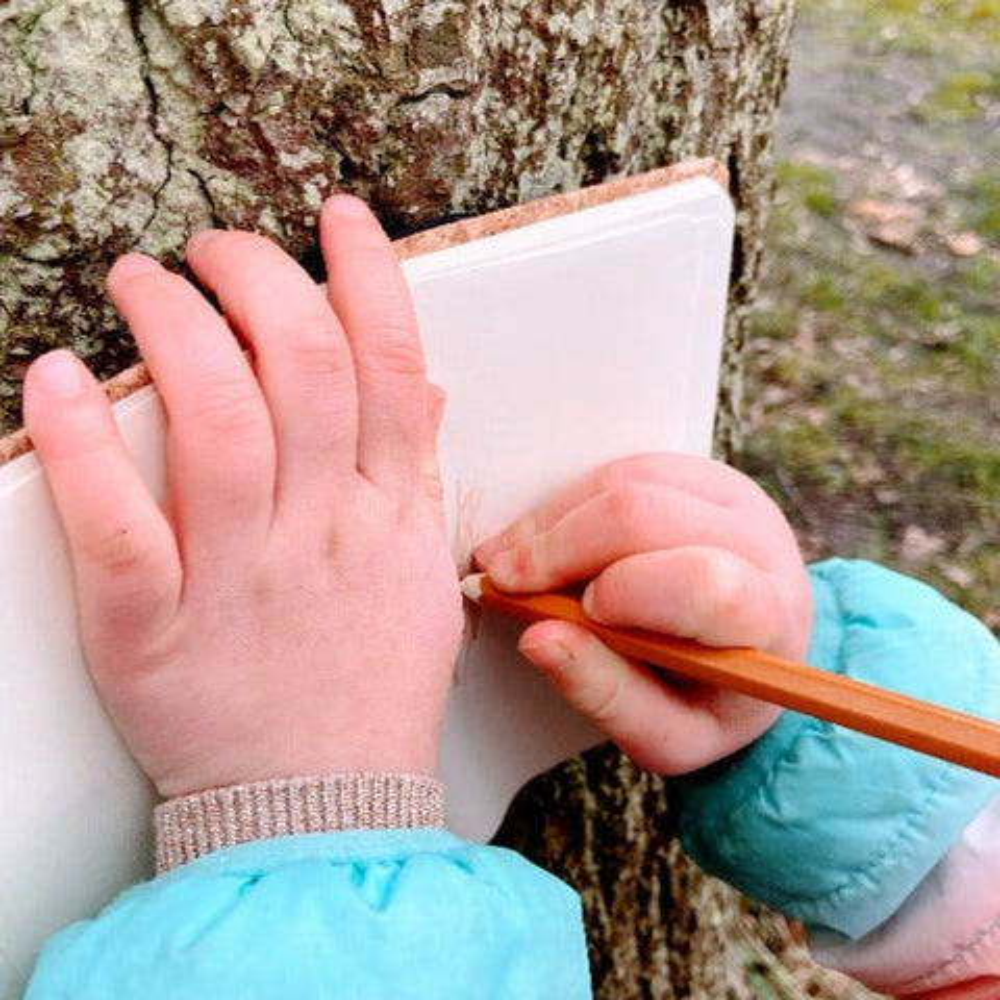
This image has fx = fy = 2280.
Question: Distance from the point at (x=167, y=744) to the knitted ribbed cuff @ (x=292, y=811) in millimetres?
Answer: The distance separating the knitted ribbed cuff @ (x=292, y=811) and the point at (x=167, y=744) is roughly 28 millimeters.

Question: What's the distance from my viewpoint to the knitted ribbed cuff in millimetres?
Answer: The image puts the knitted ribbed cuff at a depth of 458 millimeters.

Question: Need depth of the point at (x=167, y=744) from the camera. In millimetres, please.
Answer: Relative to the camera, the point at (x=167, y=744) sits at a depth of 459 millimeters.

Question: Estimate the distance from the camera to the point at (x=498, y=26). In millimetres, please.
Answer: By my estimate, the point at (x=498, y=26) is 493 millimeters from the camera.

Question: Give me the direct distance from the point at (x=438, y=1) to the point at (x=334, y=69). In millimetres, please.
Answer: The distance separating the point at (x=438, y=1) and the point at (x=334, y=69) is roughly 26 millimeters.

